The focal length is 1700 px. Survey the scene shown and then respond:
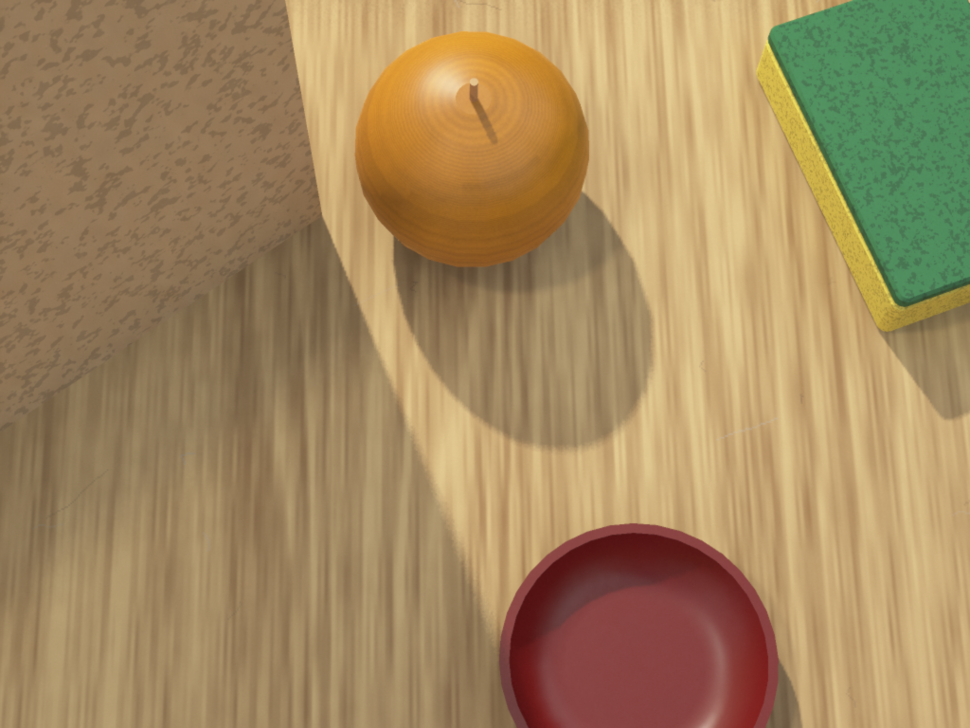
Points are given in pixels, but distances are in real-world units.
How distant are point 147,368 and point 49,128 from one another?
14.5cm

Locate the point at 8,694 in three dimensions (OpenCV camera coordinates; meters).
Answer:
(-0.144, 0.100, 0.515)

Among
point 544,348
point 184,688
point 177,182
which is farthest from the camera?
point 544,348

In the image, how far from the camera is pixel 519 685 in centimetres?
50.7

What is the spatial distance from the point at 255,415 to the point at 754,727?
183 mm

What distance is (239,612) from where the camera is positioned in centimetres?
52.5

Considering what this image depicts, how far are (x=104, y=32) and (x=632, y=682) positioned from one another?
9.77 inches

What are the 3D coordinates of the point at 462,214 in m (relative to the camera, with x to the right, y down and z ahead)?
(-0.007, -0.045, 0.512)

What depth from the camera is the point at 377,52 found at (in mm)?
590

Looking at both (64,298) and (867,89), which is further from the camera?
(867,89)

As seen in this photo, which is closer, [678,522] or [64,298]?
[64,298]

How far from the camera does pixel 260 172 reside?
513mm

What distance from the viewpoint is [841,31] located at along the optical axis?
1.845ft

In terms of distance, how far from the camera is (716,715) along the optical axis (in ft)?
1.679

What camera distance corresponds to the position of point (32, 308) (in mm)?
488

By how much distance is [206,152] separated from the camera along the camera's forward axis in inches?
18.90

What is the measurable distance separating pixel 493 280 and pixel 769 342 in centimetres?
9.3
